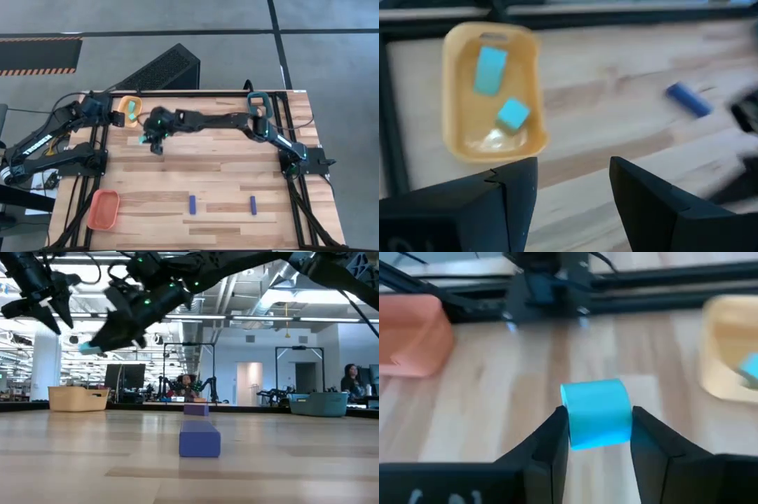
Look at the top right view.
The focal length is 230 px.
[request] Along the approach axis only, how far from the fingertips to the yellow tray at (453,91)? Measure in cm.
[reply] 15.5
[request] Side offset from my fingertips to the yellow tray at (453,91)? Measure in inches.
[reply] 4.8 to the left
